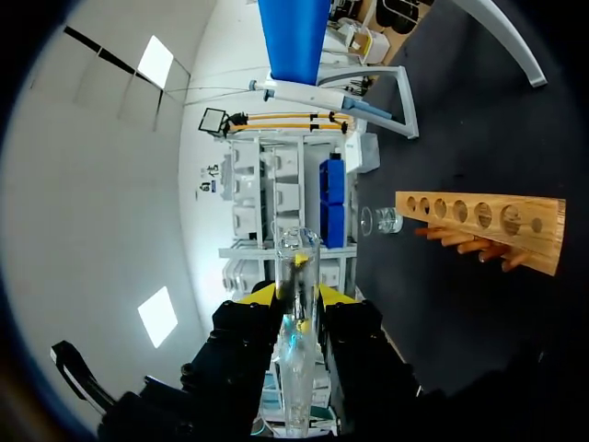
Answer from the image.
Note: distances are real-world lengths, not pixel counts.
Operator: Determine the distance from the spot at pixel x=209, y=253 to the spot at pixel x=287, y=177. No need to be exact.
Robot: 1.6 metres
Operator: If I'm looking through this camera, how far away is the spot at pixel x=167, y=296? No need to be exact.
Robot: 1.9 metres
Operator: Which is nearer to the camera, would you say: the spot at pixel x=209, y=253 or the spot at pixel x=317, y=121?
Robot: the spot at pixel x=317, y=121
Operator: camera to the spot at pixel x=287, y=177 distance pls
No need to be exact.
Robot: 1.8 metres
